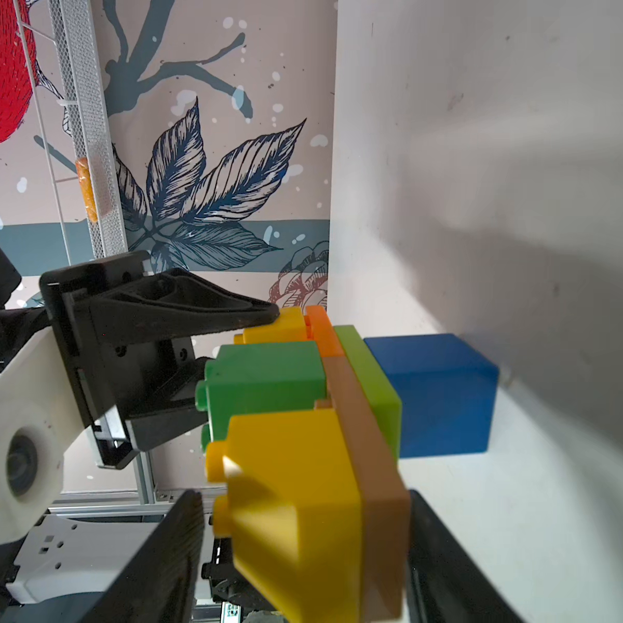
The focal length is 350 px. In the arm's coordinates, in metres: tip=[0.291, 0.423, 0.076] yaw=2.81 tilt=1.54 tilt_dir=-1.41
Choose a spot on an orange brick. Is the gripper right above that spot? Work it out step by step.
Orange brick: pixel (322, 328)
Spot straight below the gripper: (297, 507)
Offset right in the picture ≈ -0.010 m (measured in the arm's xy plane; from this camera angle, the point appears right of the landing spot)
Offset up in the picture ≈ 0.060 m
Picture right, in the arm's axes = (cos(yaw), sin(yaw)) = (cos(2.81), sin(2.81)) = (-0.946, 0.326)
Picture up, in the arm's axes = (-sin(yaw), cos(yaw)) = (-0.326, -0.946)
Move = offset right × picture right + offset up × picture up = -0.010 × (-0.946, 0.326) + 0.060 × (-0.326, -0.946) = (-0.010, -0.060) m
Goal = tip + move = (0.291, 0.423) + (-0.010, -0.060) = (0.281, 0.363) m
Distance to move = √((-0.010)² + (-0.060)²) = 0.061 m
Lined up (within 0.02 m)? 0.061 ≥ 0.02, so no
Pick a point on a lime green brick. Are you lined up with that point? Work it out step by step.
Lime green brick: pixel (373, 377)
Spot straight below the gripper: (297, 507)
Offset right in the picture ≈ 0.010 m
Offset up in the picture ≈ 0.032 m
Picture right, in the arm's axes = (cos(yaw), sin(yaw)) = (cos(2.81), sin(2.81)) = (-0.946, 0.326)
Picture up, in the arm's axes = (-sin(yaw), cos(yaw)) = (-0.326, -0.946)
Move = offset right × picture right + offset up × picture up = 0.010 × (-0.946, 0.326) + 0.032 × (-0.326, -0.946) = (-0.020, -0.027) m
Goal = tip + move = (0.291, 0.423) + (-0.020, -0.027) = (0.271, 0.396) m
Distance to move = √((-0.020)² + (-0.027)²) = 0.034 m
Lined up (within 0.02 m)? 0.034 ≥ 0.02, so no
